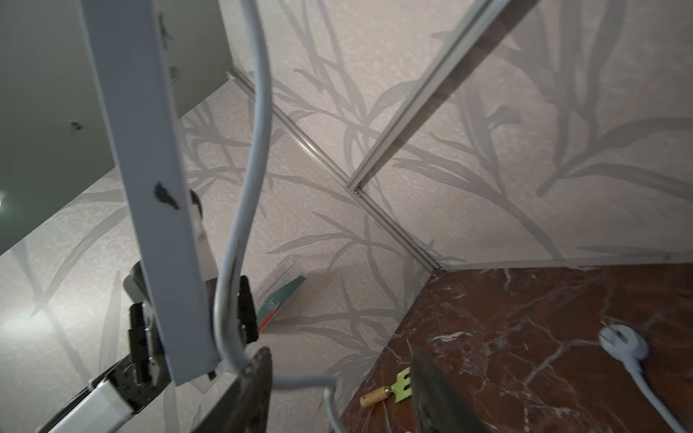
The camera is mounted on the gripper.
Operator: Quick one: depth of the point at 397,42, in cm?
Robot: 40.1
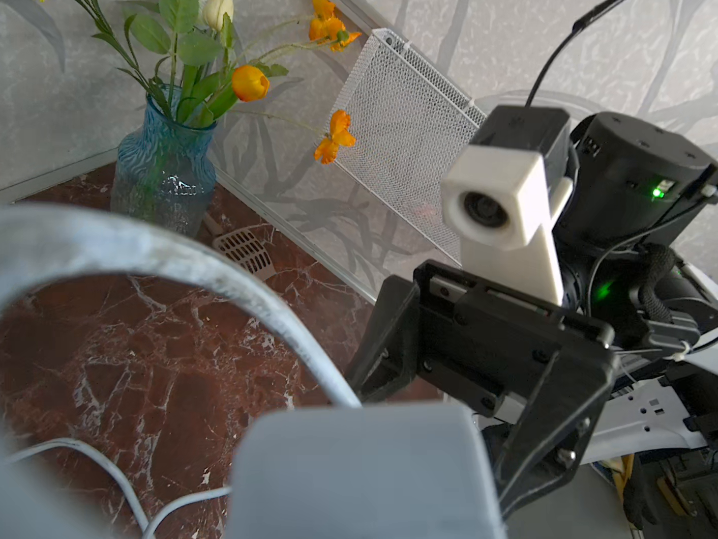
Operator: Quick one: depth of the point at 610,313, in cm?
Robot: 22.5
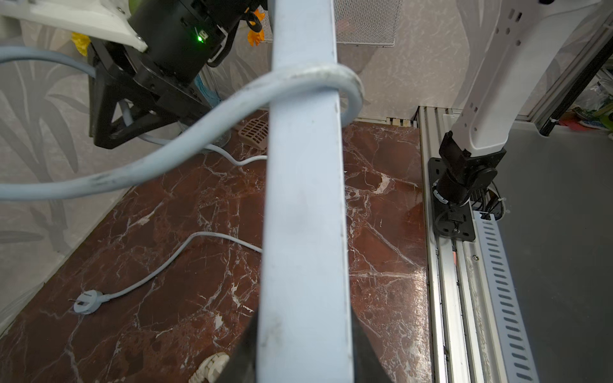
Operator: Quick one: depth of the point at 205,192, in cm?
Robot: 52.8
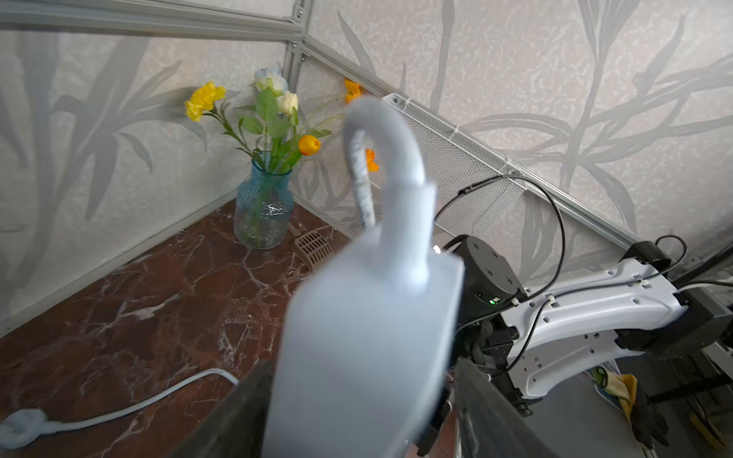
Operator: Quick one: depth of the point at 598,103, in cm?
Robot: 51.0
